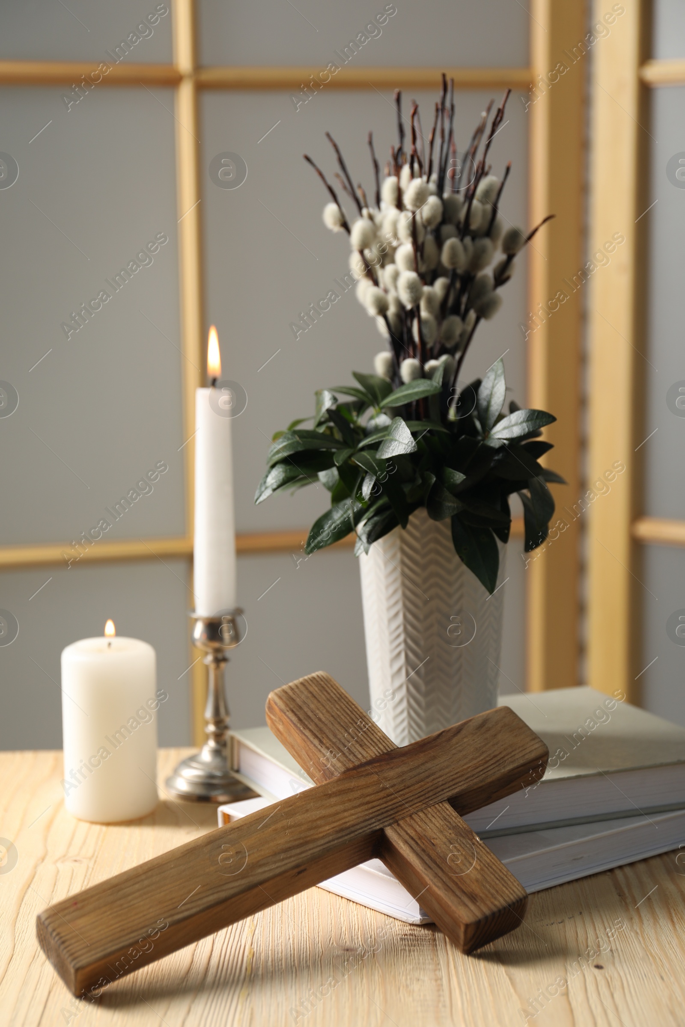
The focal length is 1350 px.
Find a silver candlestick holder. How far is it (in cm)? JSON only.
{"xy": [214, 753], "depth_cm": 77.5}
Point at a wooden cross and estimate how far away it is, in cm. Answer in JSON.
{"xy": [320, 838], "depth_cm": 59.0}
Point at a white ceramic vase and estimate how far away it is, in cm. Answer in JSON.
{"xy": [427, 630], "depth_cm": 70.9}
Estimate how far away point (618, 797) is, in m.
0.681
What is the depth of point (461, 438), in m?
0.696
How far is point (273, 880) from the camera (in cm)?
57.6
